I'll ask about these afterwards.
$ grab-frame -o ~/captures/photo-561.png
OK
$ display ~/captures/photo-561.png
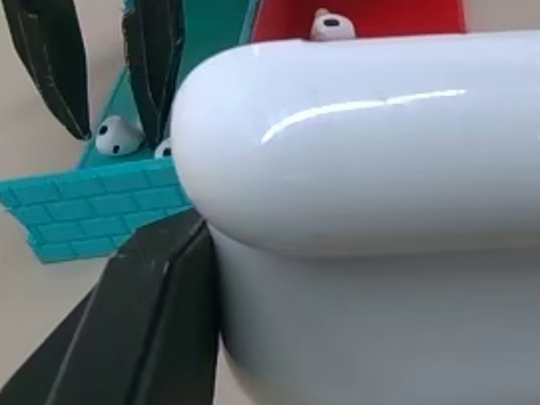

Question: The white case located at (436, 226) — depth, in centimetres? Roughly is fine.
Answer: 8 centimetres

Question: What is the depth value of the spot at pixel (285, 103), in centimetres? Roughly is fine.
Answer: 7 centimetres

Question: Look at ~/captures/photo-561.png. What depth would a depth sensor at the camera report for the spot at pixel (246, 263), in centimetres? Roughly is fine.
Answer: 9 centimetres

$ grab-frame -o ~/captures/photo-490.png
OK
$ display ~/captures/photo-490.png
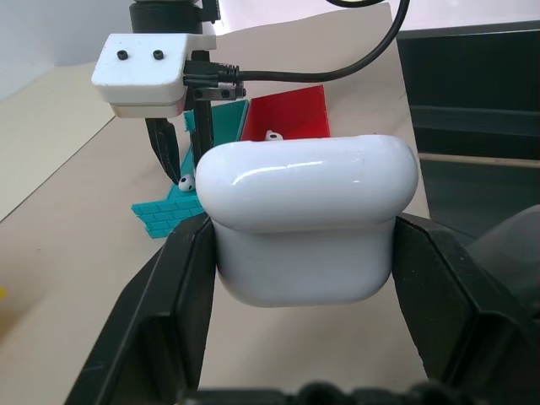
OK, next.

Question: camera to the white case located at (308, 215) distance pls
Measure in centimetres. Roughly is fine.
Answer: 8 centimetres

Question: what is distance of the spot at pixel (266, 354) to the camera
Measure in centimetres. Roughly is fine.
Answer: 16 centimetres

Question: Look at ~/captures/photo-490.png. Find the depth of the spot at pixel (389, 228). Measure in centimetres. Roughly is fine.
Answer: 9 centimetres

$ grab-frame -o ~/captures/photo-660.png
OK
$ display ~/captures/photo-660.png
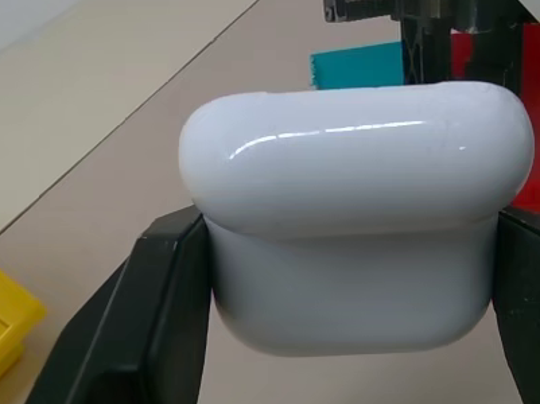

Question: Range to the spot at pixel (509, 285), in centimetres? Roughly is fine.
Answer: 8 centimetres

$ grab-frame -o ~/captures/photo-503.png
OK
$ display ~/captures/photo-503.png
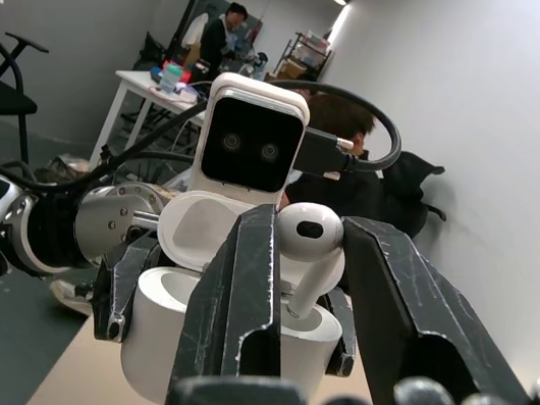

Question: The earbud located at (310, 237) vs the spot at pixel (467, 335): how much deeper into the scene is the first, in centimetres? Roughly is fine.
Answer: 4 centimetres

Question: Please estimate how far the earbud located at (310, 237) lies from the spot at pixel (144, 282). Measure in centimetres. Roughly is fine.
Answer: 5 centimetres

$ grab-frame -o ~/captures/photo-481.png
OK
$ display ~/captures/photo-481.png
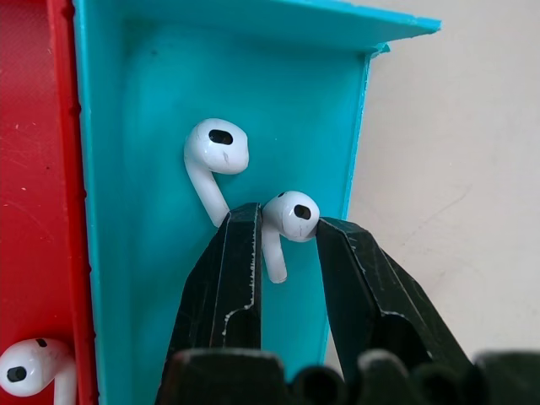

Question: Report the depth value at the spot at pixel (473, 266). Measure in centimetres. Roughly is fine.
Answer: 13 centimetres

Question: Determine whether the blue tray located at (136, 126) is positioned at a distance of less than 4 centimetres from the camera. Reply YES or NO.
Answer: NO

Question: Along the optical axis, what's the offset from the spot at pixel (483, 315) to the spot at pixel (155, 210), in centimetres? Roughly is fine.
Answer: -5 centimetres

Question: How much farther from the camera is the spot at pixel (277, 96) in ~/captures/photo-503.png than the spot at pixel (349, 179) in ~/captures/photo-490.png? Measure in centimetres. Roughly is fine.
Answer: 10 centimetres

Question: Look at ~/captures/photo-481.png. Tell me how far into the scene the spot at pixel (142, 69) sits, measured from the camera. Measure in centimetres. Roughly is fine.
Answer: 8 centimetres

